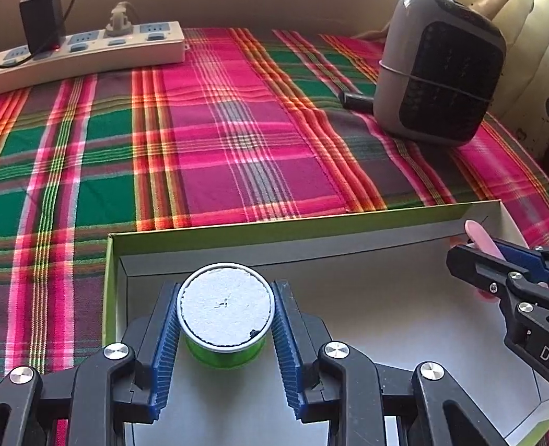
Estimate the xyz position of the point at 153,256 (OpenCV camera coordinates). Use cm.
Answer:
(-5.3, 1.5, 13.5)

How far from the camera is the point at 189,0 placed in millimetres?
385

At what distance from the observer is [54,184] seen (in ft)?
0.56

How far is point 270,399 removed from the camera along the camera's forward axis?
0.407 ft

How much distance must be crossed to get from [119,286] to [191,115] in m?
0.15

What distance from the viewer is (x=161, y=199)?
0.18 meters

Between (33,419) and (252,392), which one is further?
(252,392)

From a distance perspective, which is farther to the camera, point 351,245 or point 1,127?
point 1,127

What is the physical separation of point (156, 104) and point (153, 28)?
0.13 metres

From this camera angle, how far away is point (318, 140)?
9.60 inches

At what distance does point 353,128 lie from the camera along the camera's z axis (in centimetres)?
26.5

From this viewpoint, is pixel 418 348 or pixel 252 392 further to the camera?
pixel 418 348

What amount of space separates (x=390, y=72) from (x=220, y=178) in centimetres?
16.2

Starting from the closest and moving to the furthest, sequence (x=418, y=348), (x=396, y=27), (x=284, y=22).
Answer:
(x=418, y=348) < (x=396, y=27) < (x=284, y=22)

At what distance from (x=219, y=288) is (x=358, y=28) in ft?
1.79

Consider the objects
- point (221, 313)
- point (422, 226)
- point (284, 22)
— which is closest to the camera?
point (221, 313)

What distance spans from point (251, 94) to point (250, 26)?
0.26 meters

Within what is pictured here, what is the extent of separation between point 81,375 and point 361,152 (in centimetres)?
23.6

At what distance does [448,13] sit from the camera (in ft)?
0.59

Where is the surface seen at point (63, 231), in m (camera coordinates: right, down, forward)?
(-0.117, 0.006, 0.152)

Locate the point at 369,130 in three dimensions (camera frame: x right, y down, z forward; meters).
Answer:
(0.086, -0.079, 0.269)

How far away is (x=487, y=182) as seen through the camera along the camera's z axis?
0.27 m

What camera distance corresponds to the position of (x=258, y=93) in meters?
0.28
